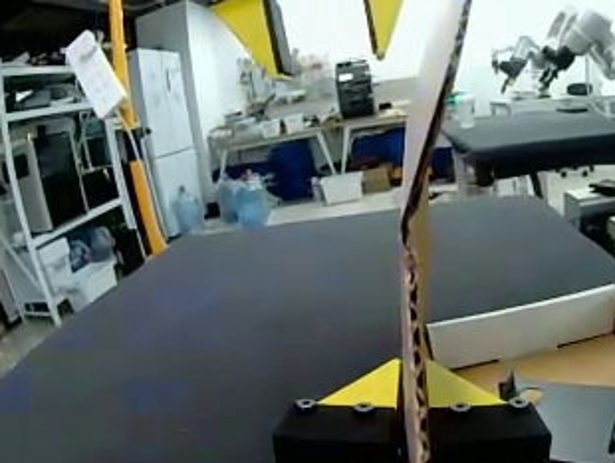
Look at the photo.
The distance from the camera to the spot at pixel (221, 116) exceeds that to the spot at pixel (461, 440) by sixteen feet.
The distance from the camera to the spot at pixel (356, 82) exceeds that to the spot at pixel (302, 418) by fourteen feet.
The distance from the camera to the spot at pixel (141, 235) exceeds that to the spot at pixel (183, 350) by eleven feet.
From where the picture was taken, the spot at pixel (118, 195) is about twelve feet away.
